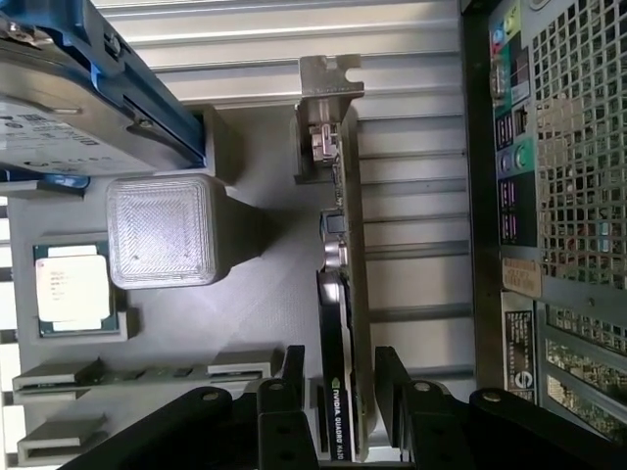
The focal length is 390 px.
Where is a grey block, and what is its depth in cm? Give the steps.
Location: (161, 230)
Opposite edges: (185, 173), (191, 286)
Apparent size = √((191 - 185)² + (286 - 173)²) = 113 px
Actual size ≈ 2.9 cm
Distance from the camera = focal length · actual size / apparent size = 390 · 2.9 / 113 = 10.0 cm
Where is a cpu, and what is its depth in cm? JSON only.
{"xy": [73, 284], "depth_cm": 22.1}
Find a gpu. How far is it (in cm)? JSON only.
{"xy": [339, 313], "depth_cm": 16.3}
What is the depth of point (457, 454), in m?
0.078
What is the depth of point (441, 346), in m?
0.242
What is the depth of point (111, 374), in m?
0.233
